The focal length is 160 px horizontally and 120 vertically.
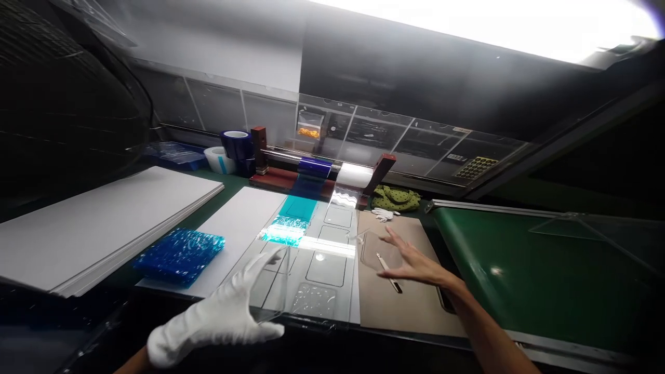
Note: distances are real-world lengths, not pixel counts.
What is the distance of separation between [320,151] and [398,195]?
50.2 cm

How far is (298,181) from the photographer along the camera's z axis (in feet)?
2.359

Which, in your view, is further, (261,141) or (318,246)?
(261,141)

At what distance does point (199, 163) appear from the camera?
0.809 metres

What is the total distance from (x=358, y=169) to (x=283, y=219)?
0.400 metres

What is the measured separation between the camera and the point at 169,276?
15.17 inches

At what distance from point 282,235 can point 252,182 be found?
0.352 m

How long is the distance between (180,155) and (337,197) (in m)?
0.794

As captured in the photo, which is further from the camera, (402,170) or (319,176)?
(402,170)

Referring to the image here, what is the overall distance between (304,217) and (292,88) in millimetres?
641

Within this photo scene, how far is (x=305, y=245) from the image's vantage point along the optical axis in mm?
560

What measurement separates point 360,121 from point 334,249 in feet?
2.074

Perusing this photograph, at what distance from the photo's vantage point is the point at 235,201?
1.495m

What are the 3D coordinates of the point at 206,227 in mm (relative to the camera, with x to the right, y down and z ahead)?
(-1121, 493, 1463)

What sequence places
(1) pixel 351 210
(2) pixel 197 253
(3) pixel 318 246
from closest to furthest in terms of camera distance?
(2) pixel 197 253 → (3) pixel 318 246 → (1) pixel 351 210

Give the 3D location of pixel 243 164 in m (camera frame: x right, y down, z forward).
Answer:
(-0.421, -0.142, 0.789)

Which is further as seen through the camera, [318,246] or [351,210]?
[351,210]

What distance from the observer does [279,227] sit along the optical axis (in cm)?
59.5

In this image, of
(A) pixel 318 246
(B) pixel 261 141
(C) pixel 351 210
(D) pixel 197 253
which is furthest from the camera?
(C) pixel 351 210

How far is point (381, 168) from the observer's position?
2.071ft

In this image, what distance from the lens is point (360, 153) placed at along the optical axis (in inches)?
32.73

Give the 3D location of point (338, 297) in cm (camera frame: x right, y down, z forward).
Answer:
(2.3, 41.0, 44.8)

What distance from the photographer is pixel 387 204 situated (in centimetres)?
76.6
